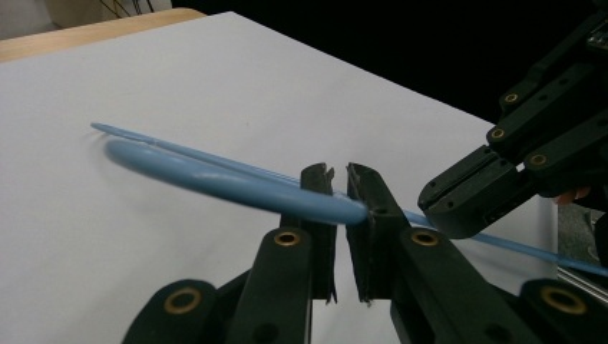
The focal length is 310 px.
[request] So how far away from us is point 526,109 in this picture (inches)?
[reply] 5.5 inches
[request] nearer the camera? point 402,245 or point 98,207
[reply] point 402,245
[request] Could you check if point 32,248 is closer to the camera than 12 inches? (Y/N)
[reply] Y
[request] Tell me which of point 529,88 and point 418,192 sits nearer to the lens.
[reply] point 529,88
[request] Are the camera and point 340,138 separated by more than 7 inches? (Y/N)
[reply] Y
